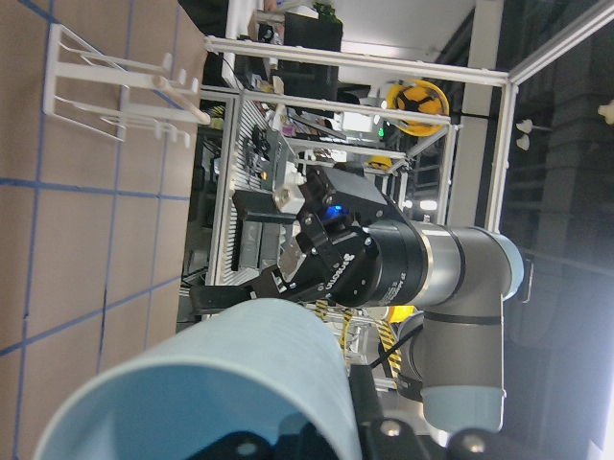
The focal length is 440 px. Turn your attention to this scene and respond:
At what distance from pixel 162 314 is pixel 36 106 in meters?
0.62

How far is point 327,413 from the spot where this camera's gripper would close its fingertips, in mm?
50

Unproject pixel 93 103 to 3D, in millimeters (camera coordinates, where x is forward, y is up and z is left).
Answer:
(688, 196, 338)

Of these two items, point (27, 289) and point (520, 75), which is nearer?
point (27, 289)

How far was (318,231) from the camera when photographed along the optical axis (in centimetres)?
33.1

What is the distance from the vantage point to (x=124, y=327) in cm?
90.8

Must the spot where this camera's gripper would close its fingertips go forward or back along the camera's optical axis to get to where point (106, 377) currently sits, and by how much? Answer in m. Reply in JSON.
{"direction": "back", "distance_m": 0.031}

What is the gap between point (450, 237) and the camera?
1.404 feet

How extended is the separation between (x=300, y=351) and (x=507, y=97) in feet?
3.98

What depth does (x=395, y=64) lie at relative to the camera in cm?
113.3

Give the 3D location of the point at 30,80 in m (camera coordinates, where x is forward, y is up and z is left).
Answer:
(0.555, 0.188, 0.353)

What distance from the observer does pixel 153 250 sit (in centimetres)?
97.6

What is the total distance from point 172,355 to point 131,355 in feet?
3.09

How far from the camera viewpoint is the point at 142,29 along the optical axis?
0.79m

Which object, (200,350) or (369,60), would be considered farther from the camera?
(369,60)

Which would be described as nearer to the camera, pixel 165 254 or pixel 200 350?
pixel 200 350

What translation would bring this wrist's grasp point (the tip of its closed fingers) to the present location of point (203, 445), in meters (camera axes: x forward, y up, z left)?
(0.017, -0.028, 0.055)

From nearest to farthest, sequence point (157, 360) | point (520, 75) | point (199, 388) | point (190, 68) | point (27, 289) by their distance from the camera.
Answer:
1. point (157, 360)
2. point (199, 388)
3. point (27, 289)
4. point (190, 68)
5. point (520, 75)

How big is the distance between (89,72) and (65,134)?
10.1cm

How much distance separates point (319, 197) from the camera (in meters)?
0.36

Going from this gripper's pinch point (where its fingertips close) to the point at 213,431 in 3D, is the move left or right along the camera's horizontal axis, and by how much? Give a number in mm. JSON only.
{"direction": "left", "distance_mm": 52}

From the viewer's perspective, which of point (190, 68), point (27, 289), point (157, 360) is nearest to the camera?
point (157, 360)

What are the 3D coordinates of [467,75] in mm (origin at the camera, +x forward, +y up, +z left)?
(1148, 399, -405)

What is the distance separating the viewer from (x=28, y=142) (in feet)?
1.87

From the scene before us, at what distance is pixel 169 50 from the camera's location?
0.90m

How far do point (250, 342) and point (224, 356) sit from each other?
13 mm

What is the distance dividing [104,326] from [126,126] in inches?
14.75
